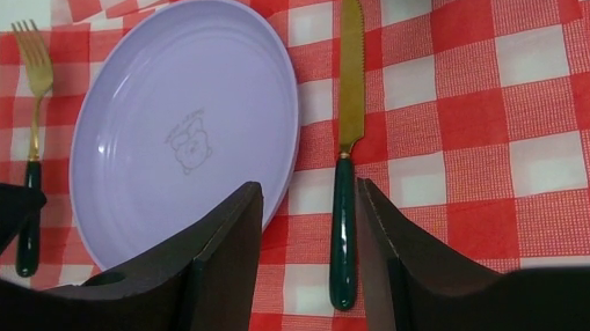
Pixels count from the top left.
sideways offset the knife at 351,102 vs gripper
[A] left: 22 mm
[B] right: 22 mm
[B]
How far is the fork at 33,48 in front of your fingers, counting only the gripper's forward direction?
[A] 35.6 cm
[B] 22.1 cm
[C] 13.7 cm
[B]
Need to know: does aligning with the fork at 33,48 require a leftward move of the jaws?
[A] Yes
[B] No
[A]
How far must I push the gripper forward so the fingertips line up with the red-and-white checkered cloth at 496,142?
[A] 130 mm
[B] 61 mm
[B]
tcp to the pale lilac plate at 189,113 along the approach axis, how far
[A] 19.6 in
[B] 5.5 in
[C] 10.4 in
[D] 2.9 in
[B]
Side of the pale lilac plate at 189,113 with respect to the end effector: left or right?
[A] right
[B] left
[B]
